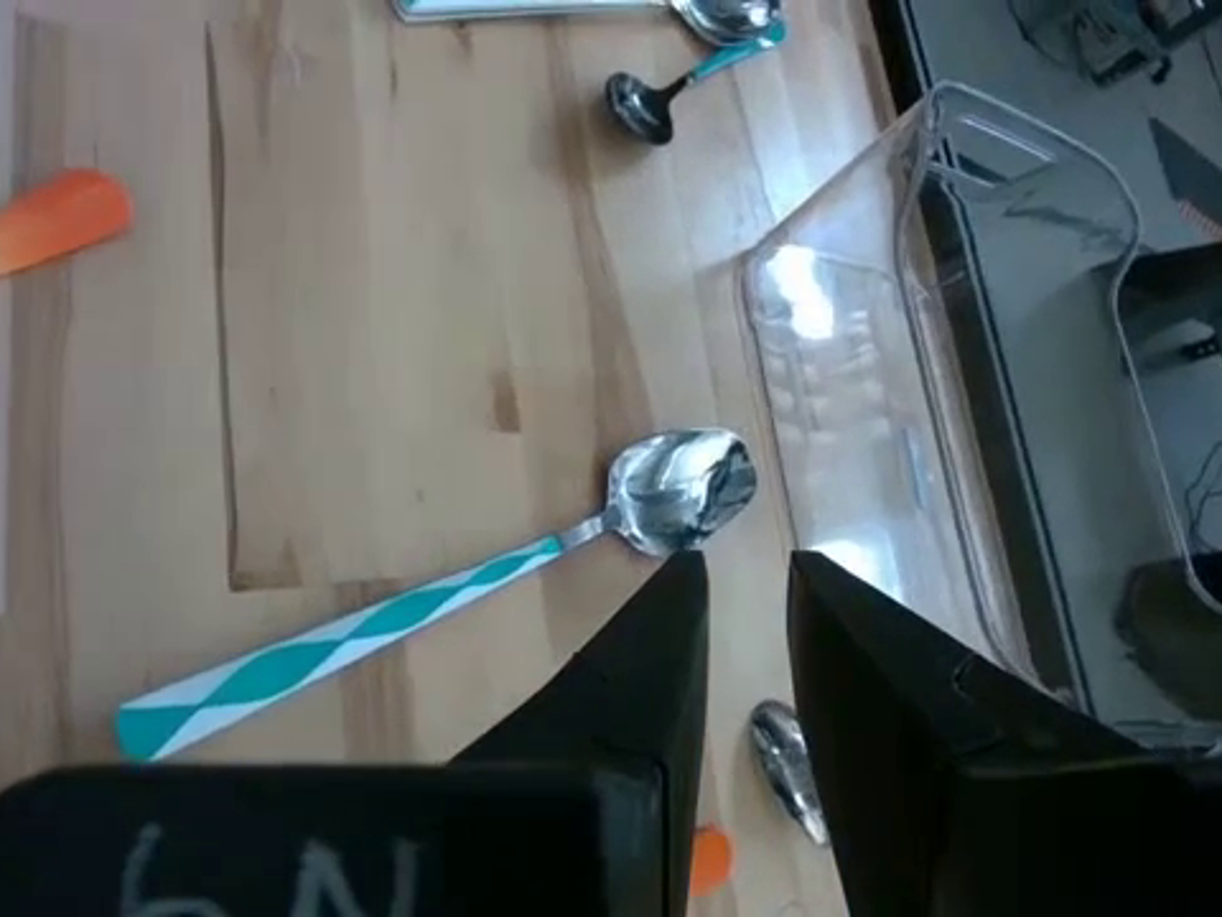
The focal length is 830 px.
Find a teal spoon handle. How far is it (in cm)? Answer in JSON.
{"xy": [171, 717], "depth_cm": 18.4}
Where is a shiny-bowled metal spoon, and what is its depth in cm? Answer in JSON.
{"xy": [681, 485], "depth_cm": 27.5}
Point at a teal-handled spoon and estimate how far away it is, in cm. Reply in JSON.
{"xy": [642, 103], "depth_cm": 33.5}
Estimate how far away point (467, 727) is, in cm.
23.4
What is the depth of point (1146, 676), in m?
0.393
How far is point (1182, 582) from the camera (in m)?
0.366
